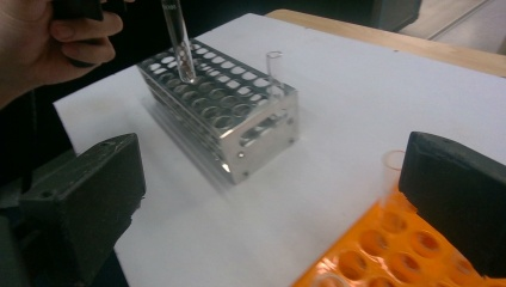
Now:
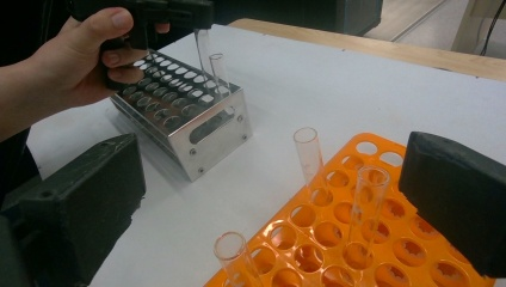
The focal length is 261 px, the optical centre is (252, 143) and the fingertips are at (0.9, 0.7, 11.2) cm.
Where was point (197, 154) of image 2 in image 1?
[244, 157]
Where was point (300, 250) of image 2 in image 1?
[372, 281]
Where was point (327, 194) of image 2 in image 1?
[400, 220]
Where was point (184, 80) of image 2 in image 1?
[231, 76]
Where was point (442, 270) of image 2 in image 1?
out of view
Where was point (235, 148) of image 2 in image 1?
[281, 152]
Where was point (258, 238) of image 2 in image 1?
[321, 262]
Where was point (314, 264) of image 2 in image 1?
out of view
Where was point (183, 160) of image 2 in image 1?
[230, 163]
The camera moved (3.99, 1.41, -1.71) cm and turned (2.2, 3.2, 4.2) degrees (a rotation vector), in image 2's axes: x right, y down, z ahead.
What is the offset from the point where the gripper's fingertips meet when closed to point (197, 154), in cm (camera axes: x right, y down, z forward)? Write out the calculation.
In image 1: (244, 157)
Lens distortion: small
Corrected for the turn = (244, 157) rotated by (-2.2, -3.2, -4.2) degrees = (231, 168)
Parallax in x = 231 - 197 = 34 px
Pixels from centre = 231 - 252 = -21 px
Depth = (focal length · move right - pixels from centre · move ahead) / parallax = (261 · 3.99 - (-21) · (-1.71)) / 34 = (1041.39 - 35.91) / 34 = 1005.48 / 34 = 29.6 cm
Right of the camera = (x - centre x) · depth / focal length = (197 - 252) · 29.6 / 261 = -6.2 cm
Down from the camera = (y - centre y) · depth / focal length = (154 - 143) · 29.6 / 261 = 1.2 cm
Offset = (right, down, depth) - fingertips = (-6.2, 1.2, 29.6) - (0.9, 0.7, 11.2) = (-7.1, 0.5, 18.4) cm
If I closed now, would that point be between the fingertips? no
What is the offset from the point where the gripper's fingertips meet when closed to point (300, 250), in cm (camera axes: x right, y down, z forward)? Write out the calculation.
In image 1: (372, 281)
Lens distortion: small
Corrected for the turn = (372, 281) rotated by (-2.2, -3.2, -4.2) degrees = (367, 282)
Parallax in x = 367 - 300 = 67 px
Pixels from centre = 367 - 252 = 115 px
Depth = (focal length · move right - pixels from centre · move ahead) / parallax = (261 · 3.99 - 115 · (-1.71)) / 67 = (1041.39 - (-196.65)) / 67 = 1238.04 / 67 = 18.5 cm
Right of the camera = (x - centre x) · depth / focal length = (300 - 252) · 18.5 / 261 = 3.4 cm
Down from the camera = (y - centre y) · depth / focal length = (250 - 143) · 18.5 / 261 = 7.6 cm
Offset = (right, down, depth) - fingertips = (3.4, 7.6, 18.5) - (0.9, 0.7, 11.2) = (2.5, 6.9, 7.3) cm
If I closed now, would that point be between the fingertips? no
